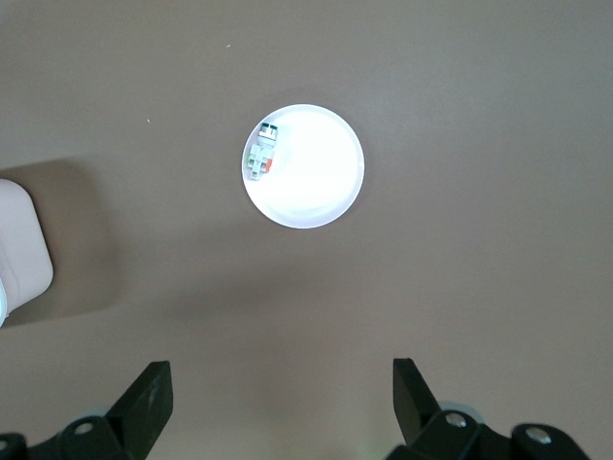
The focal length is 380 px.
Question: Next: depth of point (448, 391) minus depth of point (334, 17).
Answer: Around 9.1 cm, I think.

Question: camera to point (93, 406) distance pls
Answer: Maybe 66.9 cm.

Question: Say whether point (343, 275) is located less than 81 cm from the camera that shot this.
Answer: yes

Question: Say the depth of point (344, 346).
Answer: Its depth is about 63.0 cm.

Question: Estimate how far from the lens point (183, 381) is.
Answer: It's roughly 65.3 cm from the lens.

